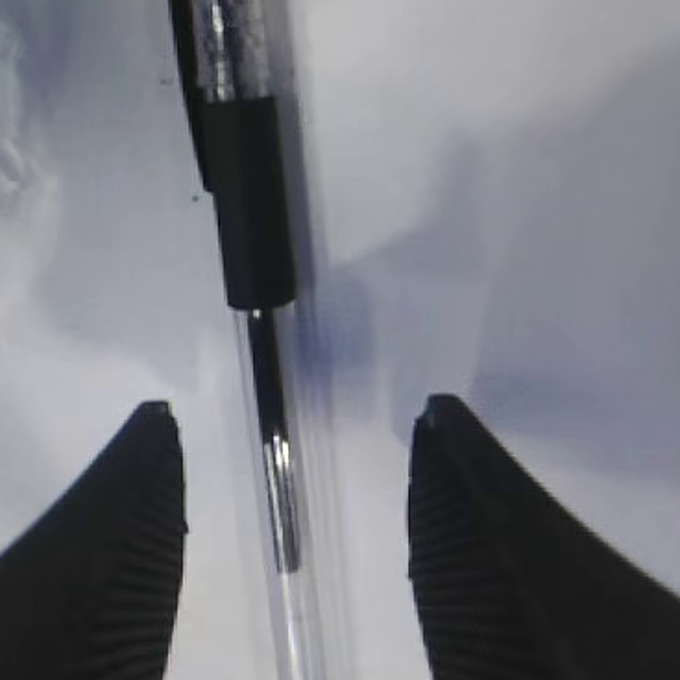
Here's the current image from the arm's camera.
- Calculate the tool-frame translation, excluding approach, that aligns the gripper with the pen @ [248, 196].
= 0.5cm to the left and 2.6cm up.
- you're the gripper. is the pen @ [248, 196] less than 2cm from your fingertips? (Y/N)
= N.
